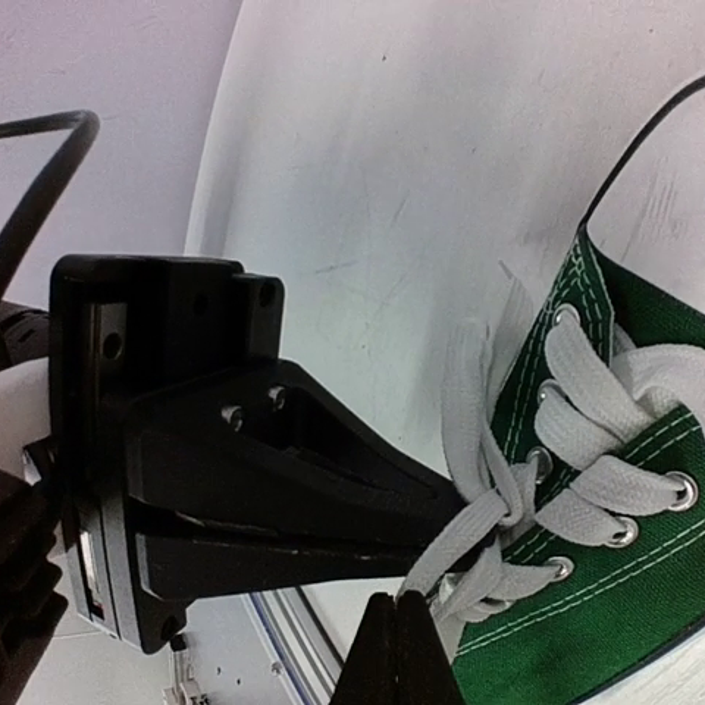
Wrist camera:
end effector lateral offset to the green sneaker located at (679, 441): 2.0 in to the right.
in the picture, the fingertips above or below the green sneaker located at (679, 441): Below.
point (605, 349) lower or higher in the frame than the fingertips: Higher.
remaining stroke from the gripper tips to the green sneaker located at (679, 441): 0.3 in.
